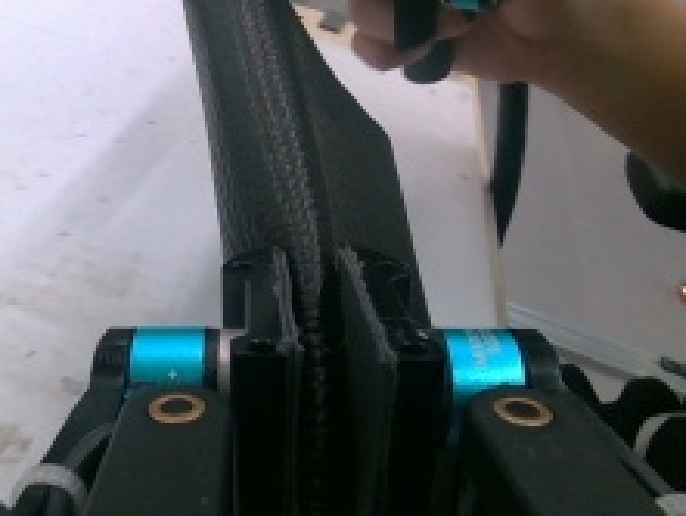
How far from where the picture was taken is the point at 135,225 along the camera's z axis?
0.304m

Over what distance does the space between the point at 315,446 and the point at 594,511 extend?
4.6 cm

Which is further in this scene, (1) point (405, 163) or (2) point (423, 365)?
(1) point (405, 163)

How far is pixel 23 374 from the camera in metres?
0.223

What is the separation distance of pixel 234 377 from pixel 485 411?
3.1 centimetres

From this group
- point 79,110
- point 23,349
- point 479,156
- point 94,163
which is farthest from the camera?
point 479,156

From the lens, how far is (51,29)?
0.432m

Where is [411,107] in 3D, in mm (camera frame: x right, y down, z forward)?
(47, -109, 506)

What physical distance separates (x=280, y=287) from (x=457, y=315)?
233mm

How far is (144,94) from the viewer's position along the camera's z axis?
0.401m

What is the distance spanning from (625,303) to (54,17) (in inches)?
59.93

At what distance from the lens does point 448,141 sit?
0.480 metres

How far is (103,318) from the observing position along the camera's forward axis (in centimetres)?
25.4

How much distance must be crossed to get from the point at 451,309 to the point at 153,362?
25.4 cm

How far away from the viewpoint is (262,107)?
0.163 meters

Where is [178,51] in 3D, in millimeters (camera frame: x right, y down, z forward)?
(-114, -142, 460)

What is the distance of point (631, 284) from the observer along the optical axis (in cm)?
175.6

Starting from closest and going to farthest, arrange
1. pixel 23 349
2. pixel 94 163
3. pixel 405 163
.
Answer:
pixel 23 349
pixel 94 163
pixel 405 163

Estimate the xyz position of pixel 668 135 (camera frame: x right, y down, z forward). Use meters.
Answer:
(0.166, -0.062, 0.376)

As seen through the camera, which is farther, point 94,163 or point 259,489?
point 94,163

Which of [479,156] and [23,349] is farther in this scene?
[479,156]

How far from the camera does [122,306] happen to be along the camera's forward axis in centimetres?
26.3

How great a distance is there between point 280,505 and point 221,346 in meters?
0.023
